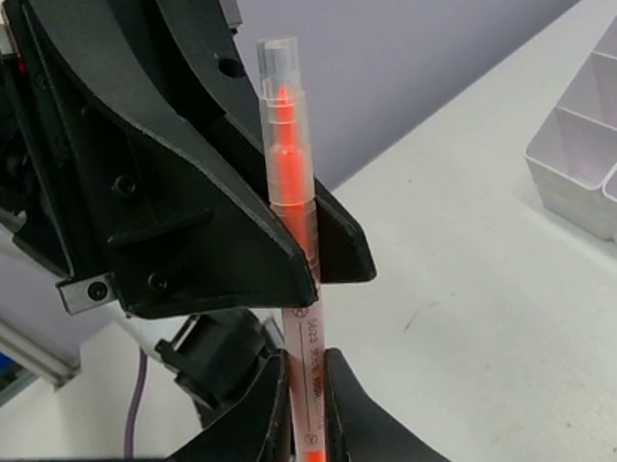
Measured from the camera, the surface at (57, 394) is 31.1 inches away.
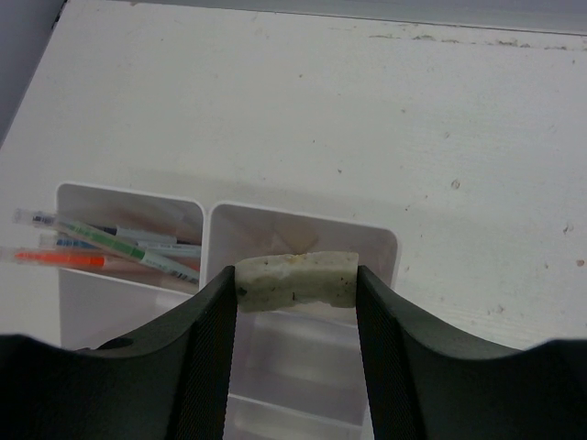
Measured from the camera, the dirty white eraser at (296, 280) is 5.5 inches away.
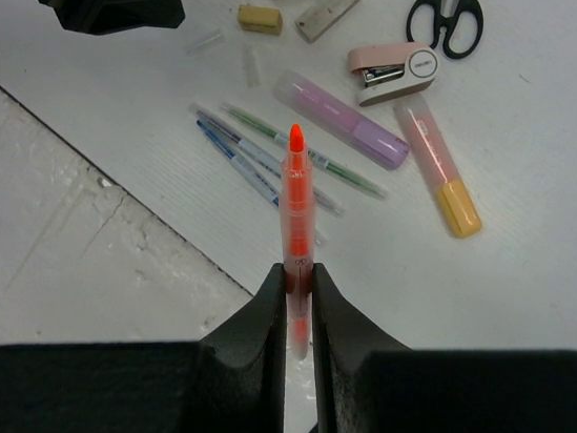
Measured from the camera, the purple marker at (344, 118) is 12.6 inches away.
